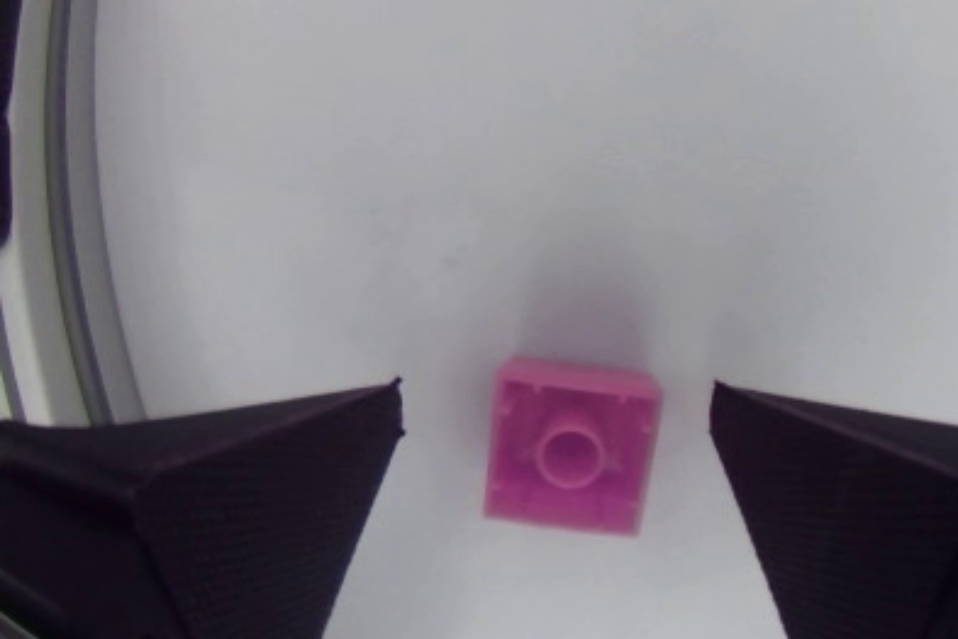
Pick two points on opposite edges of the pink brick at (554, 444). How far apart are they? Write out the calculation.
True size ~ 3.1 cm
Edge pixels: (492, 437), (652, 456)
Size in pixels = sqrt((652 - 492)**2 + (456 - 437)**2) = 161 px
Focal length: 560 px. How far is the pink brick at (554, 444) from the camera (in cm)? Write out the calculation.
Distance from the camera = focal length * true size / size in pixels = 560 * 3.1 / 161 = 10.8 cm
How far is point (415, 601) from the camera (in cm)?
12.5
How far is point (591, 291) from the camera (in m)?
0.125
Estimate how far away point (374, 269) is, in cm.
12.7
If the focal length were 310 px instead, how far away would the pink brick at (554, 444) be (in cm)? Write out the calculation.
Distance from the camera = focal length * true size / size in pixels = 310 * 3.1 / 161 = 6.0 cm
